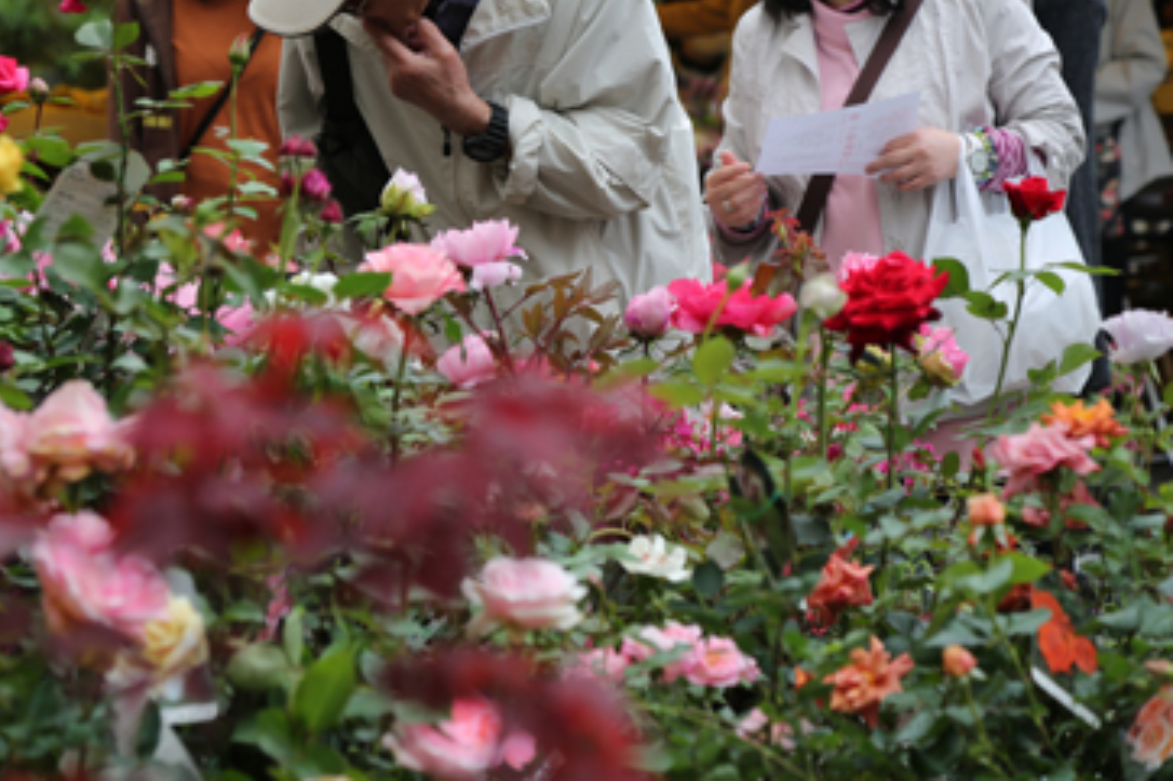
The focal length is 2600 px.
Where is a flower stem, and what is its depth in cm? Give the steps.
Position in the image: (1012, 322)
Edge pixels: (996, 413), (1028, 225)
Span in pixels = sqrt((1028 - 996)**2 + (413 - 225)**2) = 191 px
True span ~ 20.3 cm
Distance = focal length * true span / span in pixels = 2600 * 20.3 / 191 = 276.3 cm
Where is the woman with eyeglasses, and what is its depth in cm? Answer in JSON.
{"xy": [840, 30], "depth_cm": 379.3}
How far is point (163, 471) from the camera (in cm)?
217.5
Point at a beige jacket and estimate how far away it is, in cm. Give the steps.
Position in the image: (555, 108)
Edge pixels: (348, 17), (701, 273)
Span in pixels = sqrt((701 - 348)**2 + (273 - 17)**2) = 436 px
True span ~ 55.7 cm
Distance = focal length * true span / span in pixels = 2600 * 55.7 / 436 = 332.2 cm
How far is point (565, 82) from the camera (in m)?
3.32
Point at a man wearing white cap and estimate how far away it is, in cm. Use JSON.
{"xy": [484, 53], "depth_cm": 332.7}
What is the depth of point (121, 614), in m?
2.07
